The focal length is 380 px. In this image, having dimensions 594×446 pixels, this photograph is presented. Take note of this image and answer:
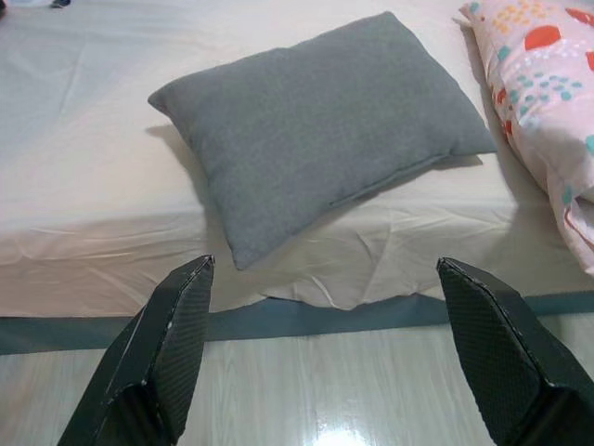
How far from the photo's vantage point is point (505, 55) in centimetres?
63.0

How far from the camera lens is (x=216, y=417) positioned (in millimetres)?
717

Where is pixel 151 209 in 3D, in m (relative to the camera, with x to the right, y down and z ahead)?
(-0.187, -0.011, 0.490)

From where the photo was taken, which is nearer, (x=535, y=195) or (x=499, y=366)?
(x=499, y=366)

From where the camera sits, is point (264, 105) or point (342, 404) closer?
point (264, 105)

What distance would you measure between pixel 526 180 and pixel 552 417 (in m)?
0.573

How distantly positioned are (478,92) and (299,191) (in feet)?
1.544

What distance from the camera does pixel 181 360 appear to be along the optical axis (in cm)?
8.1

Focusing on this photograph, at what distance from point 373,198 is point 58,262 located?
44.0 centimetres

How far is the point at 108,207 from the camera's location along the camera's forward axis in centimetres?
49.7

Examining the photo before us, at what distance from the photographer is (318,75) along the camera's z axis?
455 mm

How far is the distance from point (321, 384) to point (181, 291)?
0.760 metres

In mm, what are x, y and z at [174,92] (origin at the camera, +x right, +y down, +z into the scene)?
(-151, -157, 470)

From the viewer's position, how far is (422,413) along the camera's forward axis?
749 mm

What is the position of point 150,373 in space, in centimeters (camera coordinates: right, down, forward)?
(-2.6, 2.8, 6.8)

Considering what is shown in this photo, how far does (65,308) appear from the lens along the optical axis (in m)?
0.616

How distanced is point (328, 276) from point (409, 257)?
0.125 metres

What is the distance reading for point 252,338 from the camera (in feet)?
2.685

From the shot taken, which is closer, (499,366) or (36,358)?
(499,366)

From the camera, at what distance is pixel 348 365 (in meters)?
0.798

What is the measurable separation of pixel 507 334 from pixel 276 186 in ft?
1.081

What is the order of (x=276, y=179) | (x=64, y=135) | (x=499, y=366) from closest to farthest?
(x=499, y=366)
(x=276, y=179)
(x=64, y=135)

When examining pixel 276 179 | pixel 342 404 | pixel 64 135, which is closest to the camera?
pixel 276 179
